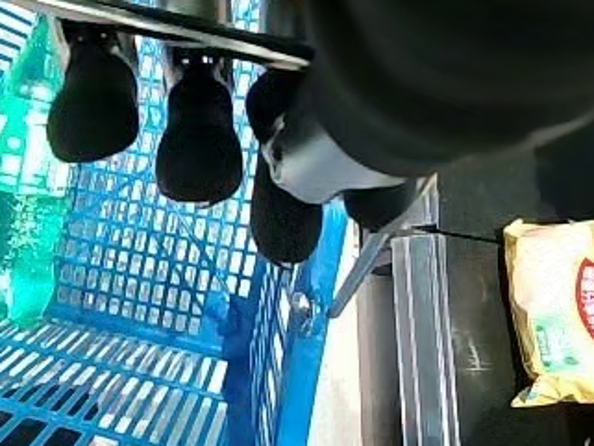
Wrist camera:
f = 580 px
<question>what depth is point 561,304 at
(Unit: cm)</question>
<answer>53.8</answer>
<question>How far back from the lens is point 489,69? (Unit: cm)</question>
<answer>6.3</answer>
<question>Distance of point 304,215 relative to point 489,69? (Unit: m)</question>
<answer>0.070</answer>
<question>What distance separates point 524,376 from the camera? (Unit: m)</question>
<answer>0.564</answer>
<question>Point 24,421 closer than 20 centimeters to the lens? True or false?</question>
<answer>False.</answer>
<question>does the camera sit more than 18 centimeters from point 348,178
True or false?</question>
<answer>False.</answer>
